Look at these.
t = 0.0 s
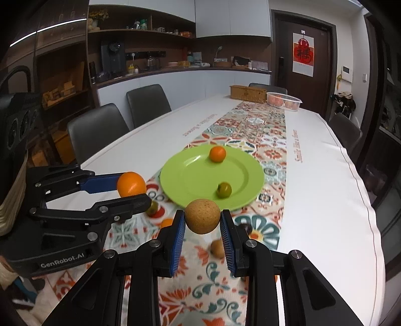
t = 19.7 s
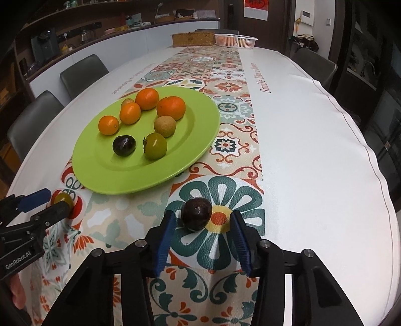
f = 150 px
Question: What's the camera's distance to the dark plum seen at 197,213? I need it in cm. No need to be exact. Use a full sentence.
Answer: The dark plum seen at 197,213 has a depth from the camera of 12 cm.

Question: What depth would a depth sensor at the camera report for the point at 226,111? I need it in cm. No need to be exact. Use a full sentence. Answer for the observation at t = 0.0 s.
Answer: The point at 226,111 lies at roughly 77 cm from the camera.

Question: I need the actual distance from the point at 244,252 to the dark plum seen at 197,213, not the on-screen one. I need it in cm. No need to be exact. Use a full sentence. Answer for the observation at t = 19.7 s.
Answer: Taking depth into account, the point at 244,252 and the dark plum seen at 197,213 are 5 cm apart.

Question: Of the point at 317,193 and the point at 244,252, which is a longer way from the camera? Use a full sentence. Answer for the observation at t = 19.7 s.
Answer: Measured from the camera, the farther of the point at 317,193 and the point at 244,252 is the point at 317,193.

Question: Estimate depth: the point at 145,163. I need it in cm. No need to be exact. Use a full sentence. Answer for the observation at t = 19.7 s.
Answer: The distance between the lens and the point at 145,163 is 17 cm.

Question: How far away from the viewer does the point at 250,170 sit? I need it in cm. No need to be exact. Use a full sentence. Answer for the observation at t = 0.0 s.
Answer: Relative to the camera, the point at 250,170 sits at a depth of 34 cm.

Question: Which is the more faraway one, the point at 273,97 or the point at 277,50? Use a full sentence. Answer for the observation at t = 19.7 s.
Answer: Comparing how far the point at 273,97 and the point at 277,50 are from the camera, the farther is the point at 277,50.

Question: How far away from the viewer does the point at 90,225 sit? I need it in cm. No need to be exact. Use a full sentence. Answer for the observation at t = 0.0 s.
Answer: Relative to the camera, the point at 90,225 sits at a depth of 8 cm.

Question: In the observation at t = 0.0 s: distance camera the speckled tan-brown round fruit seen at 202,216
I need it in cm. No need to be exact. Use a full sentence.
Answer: The camera sees the speckled tan-brown round fruit seen at 202,216 at a depth of 11 cm.

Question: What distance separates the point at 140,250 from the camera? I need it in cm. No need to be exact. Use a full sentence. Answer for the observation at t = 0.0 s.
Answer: From the look of it, the point at 140,250 is 7 cm from the camera.

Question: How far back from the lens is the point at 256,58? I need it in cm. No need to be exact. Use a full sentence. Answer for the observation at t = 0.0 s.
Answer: From the look of it, the point at 256,58 is 165 cm from the camera.

